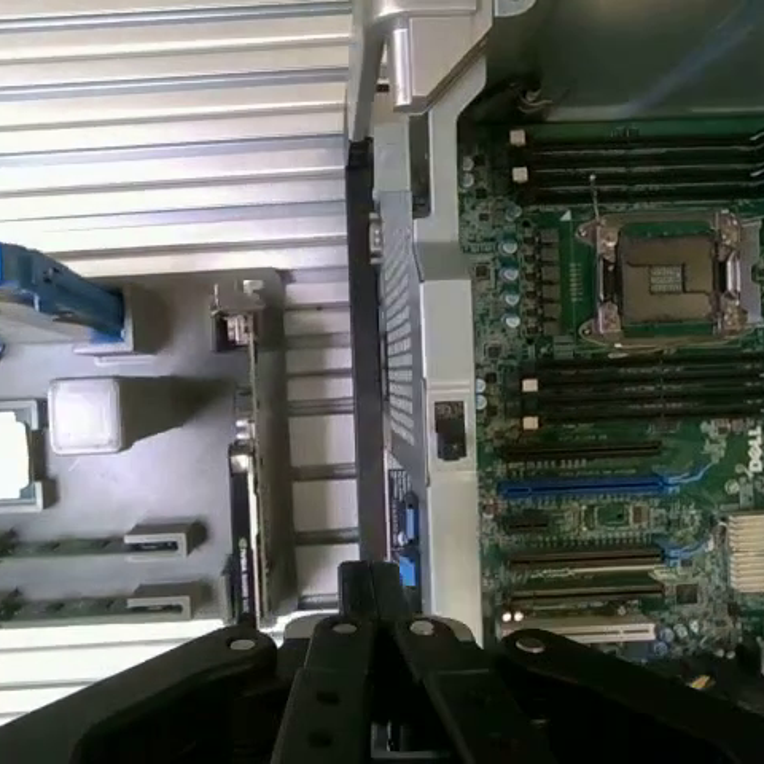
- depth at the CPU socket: 14.0 inches
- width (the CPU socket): 3.3 inches
